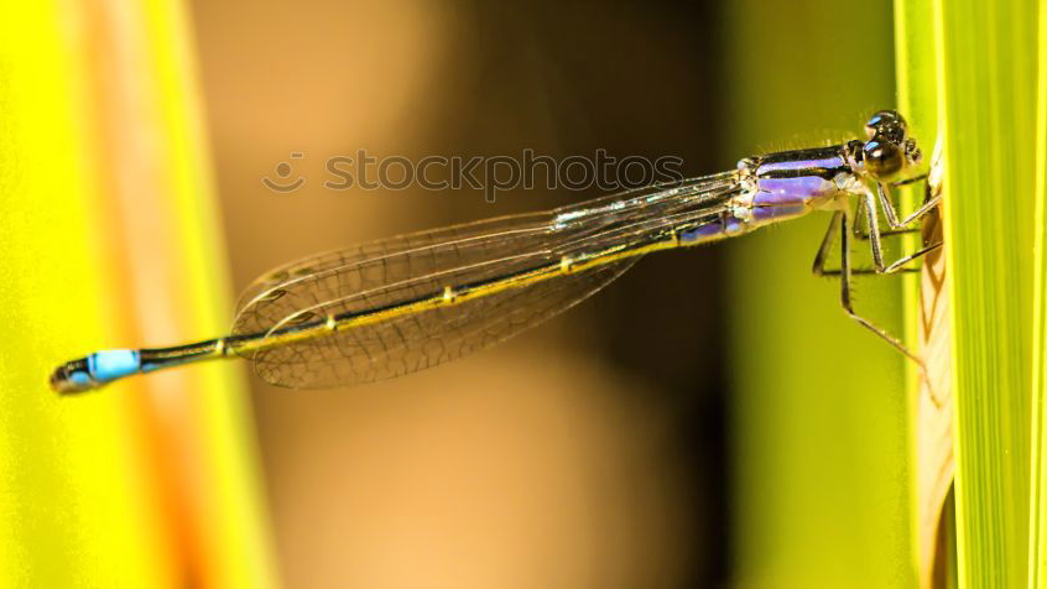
Quick one: depth of the dragonfly at x=538, y=265? -> about 34mm
What's the distance from my viewpoint to pixel x=435, y=316? -> about 35mm
So how far is pixel x=52, y=421 from the dragonfly at x=538, y=265? -> about 16mm
If I'm looking through this camera, how far away is pixel x=52, y=421? -> about 24mm
How far would I have to move to get from pixel x=129, y=303 to pixel x=435, y=316 in a straight line? -> about 13mm
